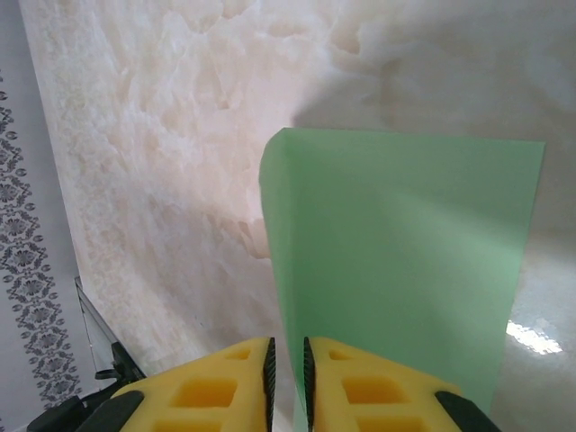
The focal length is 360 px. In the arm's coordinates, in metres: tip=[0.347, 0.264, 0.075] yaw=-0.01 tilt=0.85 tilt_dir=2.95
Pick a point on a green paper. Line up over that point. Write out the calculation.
Green paper: pixel (399, 231)
Going straight down, the gripper lands at: (411, 279)
Gap right in the picture ≈ -0.007 m
Gap up in the picture ≈ 0.017 m
Picture right, in the arm's axes = (cos(yaw), sin(yaw)) = (cos(-0.01), sin(-0.01)) = (1.000, -0.010)
Picture up, in the arm's axes = (-sin(yaw), cos(yaw)) = (0.010, 1.000)
Move = gap right × picture right + gap up × picture up = -0.007 × (1.000, -0.010) + 0.017 × (0.010, 1.000) = (-0.007, 0.017) m
Target = tip + move = (0.347, 0.264) + (-0.007, 0.017) = (0.340, 0.281) m
Length of the move = √((-0.007)² + 0.017²) = 0.018 m
Lined up before moving (within 0.02 m)? 0.018 < 0.02, so yes
